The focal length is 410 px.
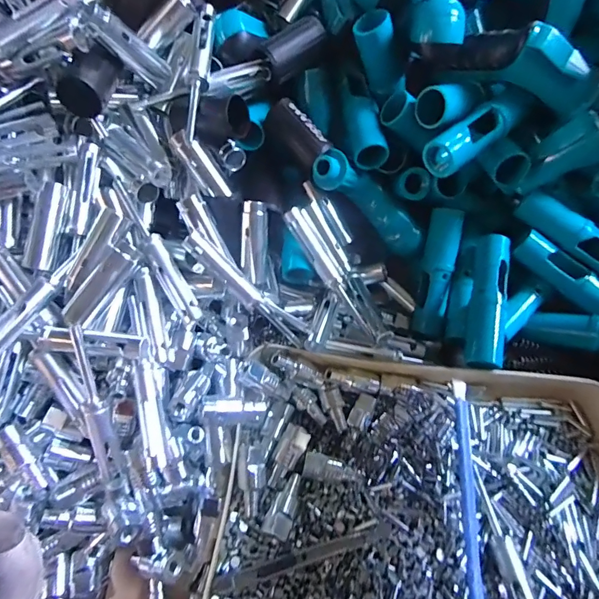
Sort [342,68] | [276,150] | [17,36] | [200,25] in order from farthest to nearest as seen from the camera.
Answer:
[276,150], [342,68], [200,25], [17,36]

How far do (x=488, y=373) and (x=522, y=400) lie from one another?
0.068 m

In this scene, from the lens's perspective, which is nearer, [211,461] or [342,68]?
[211,461]

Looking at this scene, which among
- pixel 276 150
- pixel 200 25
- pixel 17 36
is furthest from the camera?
pixel 276 150

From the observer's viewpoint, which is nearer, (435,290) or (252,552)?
(252,552)

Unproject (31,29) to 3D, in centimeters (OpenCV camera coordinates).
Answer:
(-19.5, -19.7, 29.5)

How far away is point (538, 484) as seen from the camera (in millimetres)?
340

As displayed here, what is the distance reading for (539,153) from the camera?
0.327 metres

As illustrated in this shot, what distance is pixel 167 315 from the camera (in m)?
0.339

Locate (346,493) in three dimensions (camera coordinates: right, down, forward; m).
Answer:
(0.039, 0.160, 0.333)

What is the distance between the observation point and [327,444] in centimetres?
36.1

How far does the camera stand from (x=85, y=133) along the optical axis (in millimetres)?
357

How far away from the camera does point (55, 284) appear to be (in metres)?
0.309

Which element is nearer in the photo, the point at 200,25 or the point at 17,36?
the point at 17,36

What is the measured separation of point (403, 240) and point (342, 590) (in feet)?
0.970

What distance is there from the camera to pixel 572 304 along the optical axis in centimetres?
36.4

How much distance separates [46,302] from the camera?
12.10 inches

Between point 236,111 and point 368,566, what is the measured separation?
1.242 feet

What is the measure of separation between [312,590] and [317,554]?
26mm

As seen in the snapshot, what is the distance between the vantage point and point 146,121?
0.350 metres

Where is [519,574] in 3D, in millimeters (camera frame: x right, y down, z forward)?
(160, 200, 294)

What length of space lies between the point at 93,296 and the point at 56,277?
38 mm

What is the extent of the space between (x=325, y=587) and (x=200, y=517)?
10.7 cm
